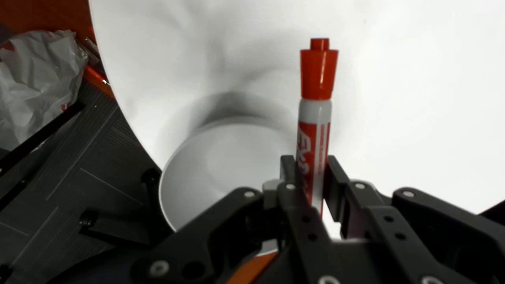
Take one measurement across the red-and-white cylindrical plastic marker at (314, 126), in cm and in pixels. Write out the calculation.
Actual span ≈ 1.6 cm
Opposite edges: (297, 125), (330, 128)
Span in pixels = √((330 - 297)² + (128 - 125)²) = 33 px
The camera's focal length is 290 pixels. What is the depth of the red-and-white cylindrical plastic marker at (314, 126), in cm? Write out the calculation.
Depth = focal length · actual span / span in pixels = 290 · 1.6 / 33 = 14.1 cm
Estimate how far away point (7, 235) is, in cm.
135.5
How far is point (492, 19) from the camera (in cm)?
31.2
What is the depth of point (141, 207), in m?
1.32
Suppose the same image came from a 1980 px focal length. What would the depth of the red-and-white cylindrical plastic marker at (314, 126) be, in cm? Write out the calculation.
Depth = focal length · actual span / span in pixels = 1980 · 1.6 / 33 = 96.0 cm
